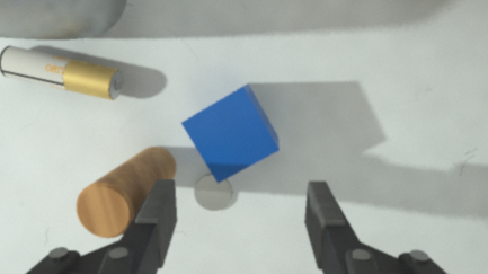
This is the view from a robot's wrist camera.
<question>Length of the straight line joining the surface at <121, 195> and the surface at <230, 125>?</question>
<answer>4.9 centimetres</answer>
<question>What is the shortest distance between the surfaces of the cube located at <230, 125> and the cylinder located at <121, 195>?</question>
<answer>2.0 centimetres</answer>
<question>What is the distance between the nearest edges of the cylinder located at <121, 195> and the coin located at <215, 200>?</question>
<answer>1.1 centimetres</answer>
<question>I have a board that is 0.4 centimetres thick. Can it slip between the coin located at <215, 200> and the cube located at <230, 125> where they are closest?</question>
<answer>yes</answer>
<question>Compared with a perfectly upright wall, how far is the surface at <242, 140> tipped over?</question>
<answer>90 degrees</answer>
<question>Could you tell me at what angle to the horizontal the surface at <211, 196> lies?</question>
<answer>0 degrees</answer>
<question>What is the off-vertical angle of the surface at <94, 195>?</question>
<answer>89 degrees</answer>
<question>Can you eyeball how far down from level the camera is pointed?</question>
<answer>78 degrees</answer>
